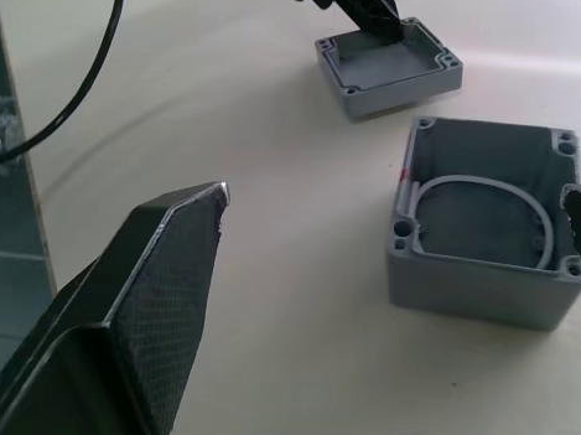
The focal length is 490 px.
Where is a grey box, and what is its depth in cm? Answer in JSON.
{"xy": [468, 274], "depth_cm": 17.4}
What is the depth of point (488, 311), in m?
0.193
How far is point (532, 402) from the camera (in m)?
0.178
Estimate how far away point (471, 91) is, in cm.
30.0
